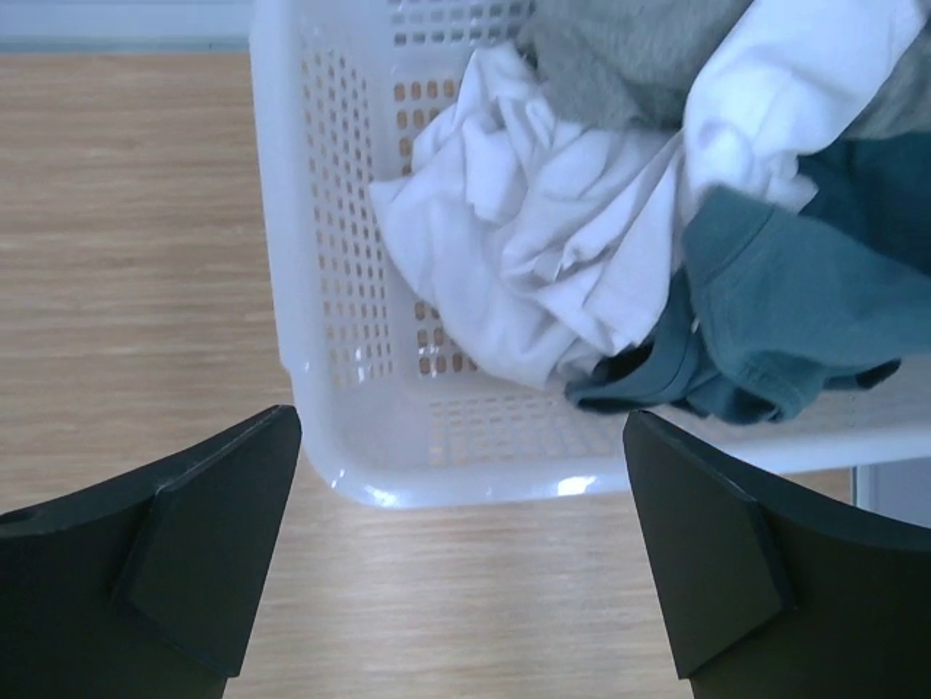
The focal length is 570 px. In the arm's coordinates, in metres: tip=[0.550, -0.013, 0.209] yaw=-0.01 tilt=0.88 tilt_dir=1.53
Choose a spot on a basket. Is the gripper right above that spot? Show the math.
Basket: pixel (298, 291)
Going straight down, the gripper lands at: (449, 383)
Error right in the picture ≈ -0.062 m
Error up in the picture ≈ 0.041 m
Picture right, in the arm's axes = (cos(yaw), sin(yaw)) = (cos(-0.01), sin(-0.01)) = (1.000, -0.010)
Picture up, in the arm's axes = (-sin(yaw), cos(yaw)) = (0.010, 1.000)
Move = error right * picture right + error up * picture up = -0.062 * (1.000, -0.010) + 0.041 * (0.010, 1.000) = (-0.062, 0.042) m
New position = tip + move = (0.550, -0.013) + (-0.062, 0.042) = (0.488, 0.029) m
Distance to move = sqrt((-0.062)^2 + 0.042^2) = 0.075 m
Lined up (within 0.02 m)? 0.075 >= 0.02, so no
